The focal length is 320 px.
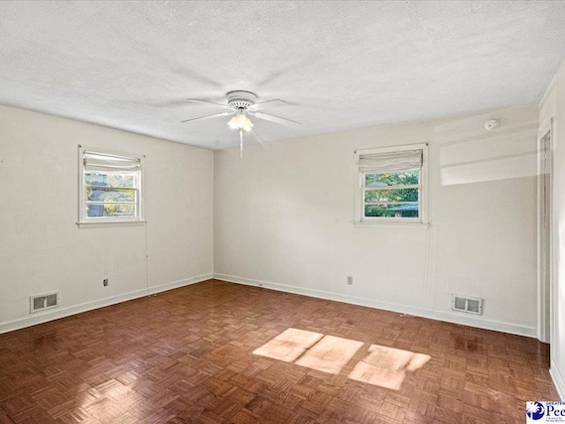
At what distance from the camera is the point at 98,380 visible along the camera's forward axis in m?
2.46

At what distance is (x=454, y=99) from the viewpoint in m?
3.26

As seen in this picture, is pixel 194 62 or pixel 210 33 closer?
pixel 210 33

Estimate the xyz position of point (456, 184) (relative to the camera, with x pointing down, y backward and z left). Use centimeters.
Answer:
(-33, -383, -205)

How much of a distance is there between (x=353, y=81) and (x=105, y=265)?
12.9 ft

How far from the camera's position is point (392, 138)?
168 inches

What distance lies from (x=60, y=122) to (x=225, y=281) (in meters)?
3.51

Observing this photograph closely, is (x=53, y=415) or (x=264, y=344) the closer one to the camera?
(x=53, y=415)

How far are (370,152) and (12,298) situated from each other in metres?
4.65

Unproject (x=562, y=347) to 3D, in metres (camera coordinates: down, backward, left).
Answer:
(0.98, -2.38, -2.04)

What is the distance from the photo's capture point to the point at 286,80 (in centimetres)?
273

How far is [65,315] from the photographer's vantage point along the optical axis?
12.8 ft

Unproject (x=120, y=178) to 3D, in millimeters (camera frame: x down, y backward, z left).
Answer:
(-491, -4602, 2355)

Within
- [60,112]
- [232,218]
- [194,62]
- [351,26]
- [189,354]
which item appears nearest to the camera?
[351,26]

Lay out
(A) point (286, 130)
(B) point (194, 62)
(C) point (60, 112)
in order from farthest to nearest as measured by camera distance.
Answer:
(A) point (286, 130), (C) point (60, 112), (B) point (194, 62)

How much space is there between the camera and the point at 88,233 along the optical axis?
165 inches

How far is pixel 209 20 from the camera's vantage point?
6.10ft

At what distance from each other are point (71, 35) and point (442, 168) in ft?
12.6

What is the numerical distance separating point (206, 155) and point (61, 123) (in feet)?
7.92

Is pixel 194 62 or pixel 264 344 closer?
pixel 194 62

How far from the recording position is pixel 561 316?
94.7 inches

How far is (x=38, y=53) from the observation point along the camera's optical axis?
7.31 ft

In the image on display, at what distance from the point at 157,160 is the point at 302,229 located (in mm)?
2542
